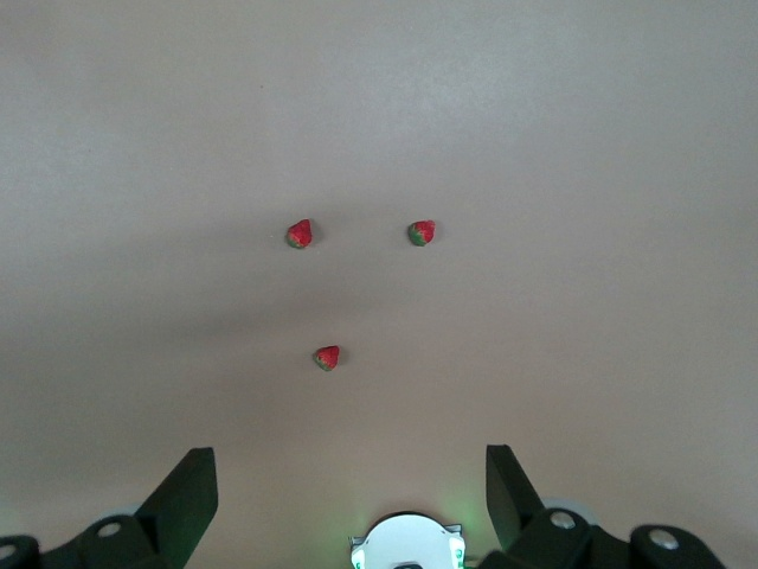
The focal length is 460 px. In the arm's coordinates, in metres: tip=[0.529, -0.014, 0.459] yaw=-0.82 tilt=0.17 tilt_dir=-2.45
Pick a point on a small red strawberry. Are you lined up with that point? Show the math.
Small red strawberry: at (299, 234)
Going straight down, the gripper lands at: (373, 232)
Offset right in the image ≈ -0.095 m
Offset up in the image ≈ 0.004 m
Image right, in the arm's axes = (cos(yaw), sin(yaw)) = (cos(-0.82), sin(-0.82)) = (0.682, -0.731)
Image up, in the arm's axes = (-sin(yaw), cos(yaw)) = (0.731, 0.682)
Move = offset right · image right + offset up · image up = -0.095 · (0.682, -0.731) + 0.004 · (0.731, 0.682) = (-0.062, 0.072) m
Target = tip + move = (0.529, -0.014) + (-0.062, 0.072) = (0.467, 0.058) m
Length of the move = √((-0.062)² + 0.072²) = 0.095 m
Lined up (within 0.02 m)? 0.095 ≥ 0.02, so no
